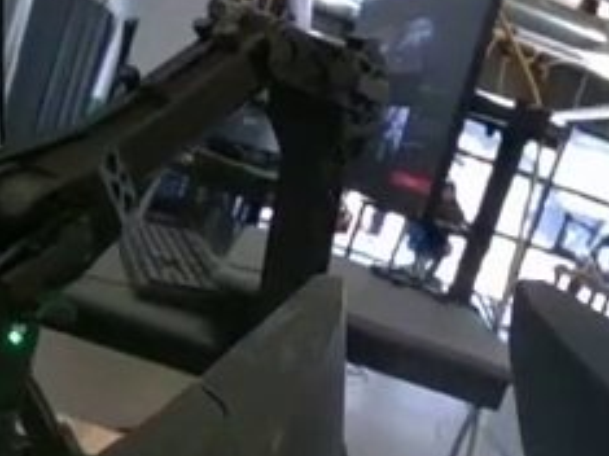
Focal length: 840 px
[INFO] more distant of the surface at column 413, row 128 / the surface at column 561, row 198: the surface at column 561, row 198
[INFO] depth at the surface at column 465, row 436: 1.395 m
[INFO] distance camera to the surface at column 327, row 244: 0.624 m
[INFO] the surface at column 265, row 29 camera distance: 0.525 m
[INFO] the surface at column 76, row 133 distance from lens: 0.454 m
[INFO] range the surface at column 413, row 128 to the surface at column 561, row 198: 4.630 m
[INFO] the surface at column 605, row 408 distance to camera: 0.074 m
